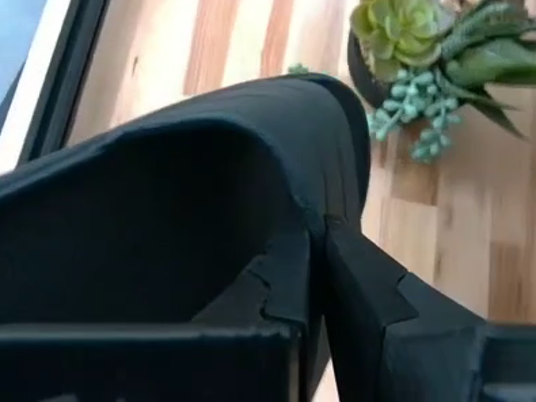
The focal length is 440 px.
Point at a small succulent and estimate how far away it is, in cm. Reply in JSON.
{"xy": [400, 16], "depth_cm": 27.7}
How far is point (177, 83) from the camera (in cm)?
33.0
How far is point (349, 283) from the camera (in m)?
0.07
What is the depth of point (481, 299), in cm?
32.5
